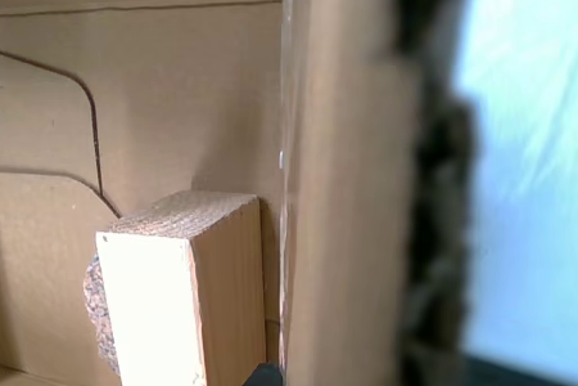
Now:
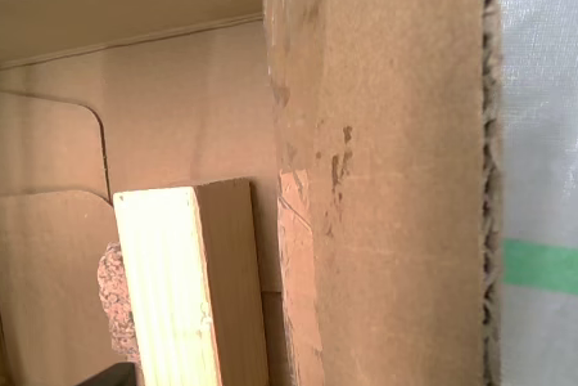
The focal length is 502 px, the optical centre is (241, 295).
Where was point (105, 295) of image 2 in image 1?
[92, 307]
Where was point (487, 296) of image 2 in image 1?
moved
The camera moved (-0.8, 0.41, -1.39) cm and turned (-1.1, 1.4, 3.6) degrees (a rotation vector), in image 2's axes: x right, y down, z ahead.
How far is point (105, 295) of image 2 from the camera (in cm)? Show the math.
Same point in image 1: (92, 307)
Lens distortion: small
Corrected for the turn = (92, 307) rotated by (1.1, -1.4, -3.6) degrees = (79, 307)
Parallax in x = 79 − 105 = -26 px
Pixels from centre = 79 − 241 = -162 px
Depth = (focal length × move right − pixels from centre × move ahead) ÷ parallax = (502 × (-0.8) − (-162) × (-1.39)) ÷ (-26) = (-401.6 − 225.18) ÷ (-26) = -626.78 ÷ (-26) = 24.1 cm
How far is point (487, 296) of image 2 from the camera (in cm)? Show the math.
Same point in image 1: it moved, so can't triangulate
Depth by eye ≈ 6.0 cm
